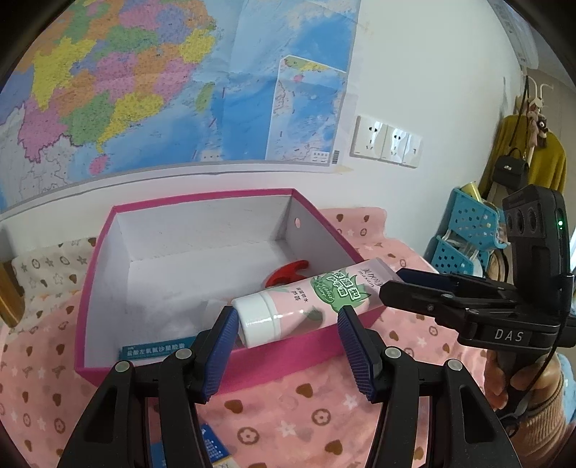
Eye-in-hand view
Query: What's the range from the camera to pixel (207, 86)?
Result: 9.1 in
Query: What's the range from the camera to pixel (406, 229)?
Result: 25.6 in
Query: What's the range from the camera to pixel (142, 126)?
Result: 8.8 in
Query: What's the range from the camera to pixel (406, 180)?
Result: 20.3 in
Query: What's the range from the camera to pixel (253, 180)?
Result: 14.1 in
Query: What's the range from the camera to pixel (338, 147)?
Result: 15.1 in
